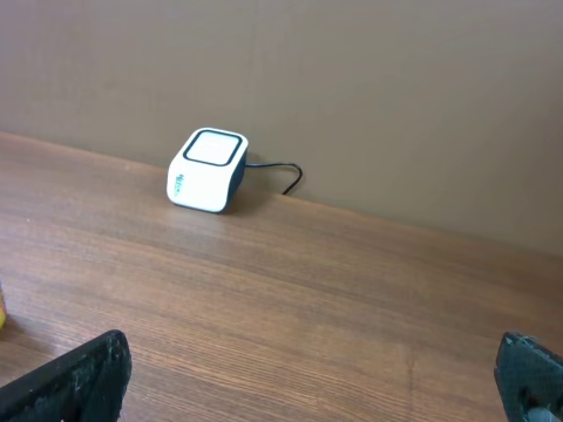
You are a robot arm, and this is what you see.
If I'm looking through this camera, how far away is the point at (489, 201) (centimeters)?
59.2 centimeters.
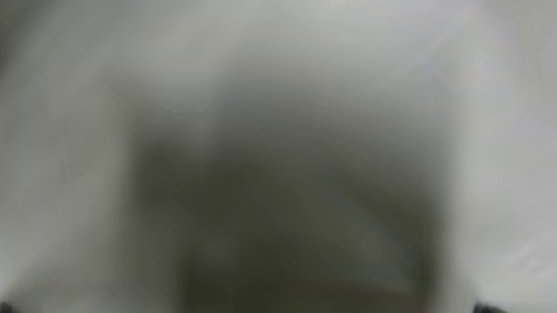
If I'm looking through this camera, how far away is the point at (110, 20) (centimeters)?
8.3 centimeters.
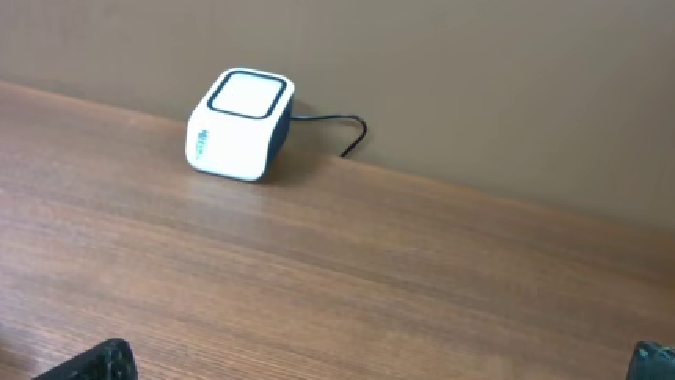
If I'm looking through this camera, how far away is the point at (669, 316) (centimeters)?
43.9 centimeters.
